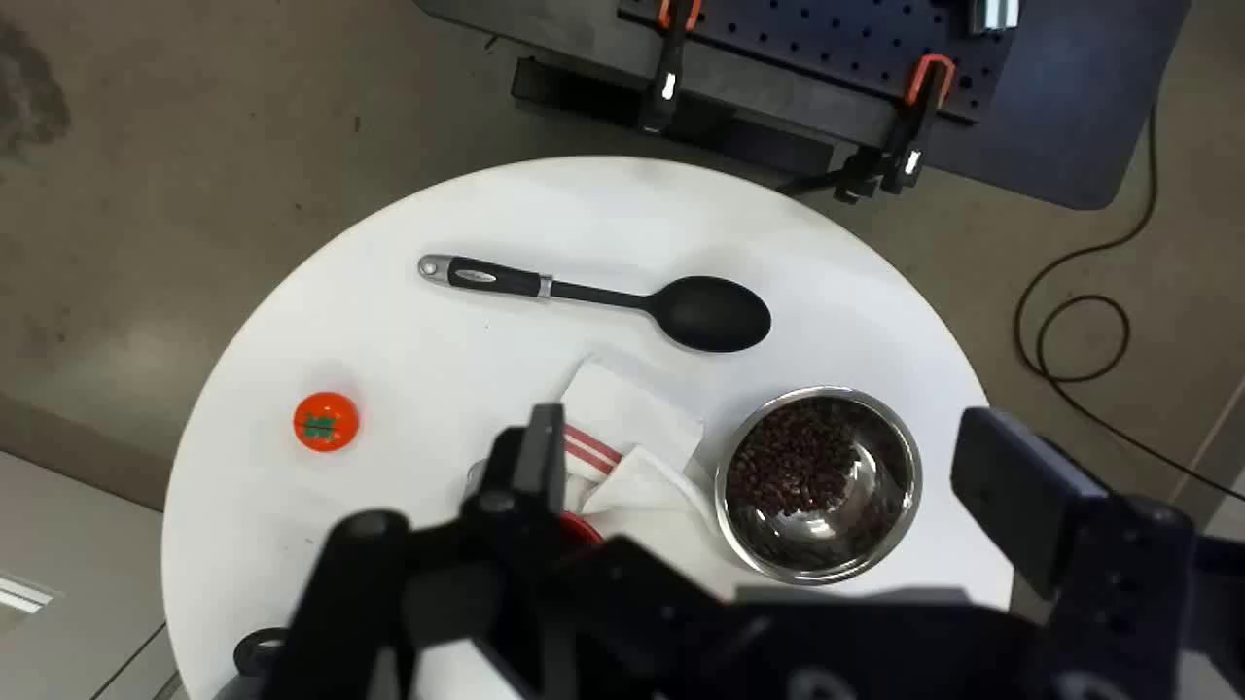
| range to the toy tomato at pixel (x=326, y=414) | 70 cm |
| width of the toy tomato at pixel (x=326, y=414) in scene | 6 cm |
